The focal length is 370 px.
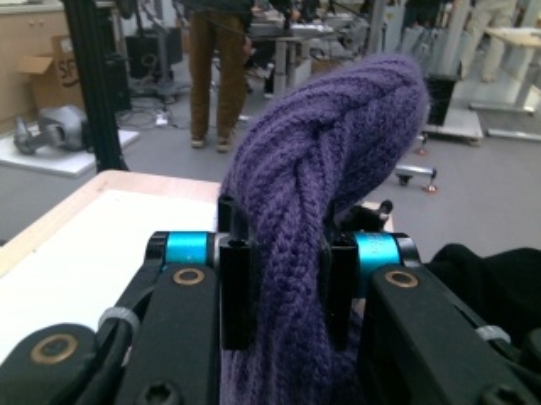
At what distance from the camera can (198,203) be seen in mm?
635

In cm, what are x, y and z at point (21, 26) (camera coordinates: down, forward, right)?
(-133.8, 258.9, -188.2)

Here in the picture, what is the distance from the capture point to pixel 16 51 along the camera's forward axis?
257.8 centimetres

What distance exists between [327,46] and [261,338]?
3454 millimetres

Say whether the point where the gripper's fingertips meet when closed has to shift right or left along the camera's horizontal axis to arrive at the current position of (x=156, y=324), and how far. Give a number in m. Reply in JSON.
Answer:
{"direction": "left", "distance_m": 0.018}

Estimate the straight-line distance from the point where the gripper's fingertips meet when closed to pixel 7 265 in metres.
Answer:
0.523

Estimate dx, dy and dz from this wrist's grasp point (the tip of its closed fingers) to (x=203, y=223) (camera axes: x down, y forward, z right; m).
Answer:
(0.027, 0.471, -0.107)

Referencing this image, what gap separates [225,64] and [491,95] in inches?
114.17

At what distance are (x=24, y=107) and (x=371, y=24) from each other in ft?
8.678

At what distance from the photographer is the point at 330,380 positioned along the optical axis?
8.2 centimetres

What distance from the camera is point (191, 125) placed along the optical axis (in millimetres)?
2413

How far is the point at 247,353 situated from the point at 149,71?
13.308ft

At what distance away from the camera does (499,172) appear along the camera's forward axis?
2.395 m

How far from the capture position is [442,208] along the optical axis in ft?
6.559

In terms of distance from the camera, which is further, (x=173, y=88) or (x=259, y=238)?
(x=173, y=88)

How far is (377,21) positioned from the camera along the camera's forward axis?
243.8cm

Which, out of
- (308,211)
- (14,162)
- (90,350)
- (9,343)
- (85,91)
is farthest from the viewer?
(14,162)

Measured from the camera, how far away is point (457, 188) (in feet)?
7.195

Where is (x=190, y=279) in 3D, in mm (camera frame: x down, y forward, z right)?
(16, 74, -17)

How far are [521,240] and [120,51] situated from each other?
11.716 ft

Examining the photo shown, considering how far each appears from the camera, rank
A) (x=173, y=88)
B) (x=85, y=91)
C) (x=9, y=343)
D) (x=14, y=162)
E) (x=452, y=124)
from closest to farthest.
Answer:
(x=9, y=343) < (x=85, y=91) < (x=14, y=162) < (x=452, y=124) < (x=173, y=88)

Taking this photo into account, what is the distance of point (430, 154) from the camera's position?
102.97 inches

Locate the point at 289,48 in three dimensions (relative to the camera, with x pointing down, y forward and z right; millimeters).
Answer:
(-1106, 2639, 134)

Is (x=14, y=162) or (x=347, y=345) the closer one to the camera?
(x=347, y=345)

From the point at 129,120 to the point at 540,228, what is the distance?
279.4cm

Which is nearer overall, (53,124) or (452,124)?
(53,124)

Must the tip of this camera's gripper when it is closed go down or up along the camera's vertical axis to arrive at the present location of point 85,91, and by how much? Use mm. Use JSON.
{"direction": "up", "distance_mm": 416}
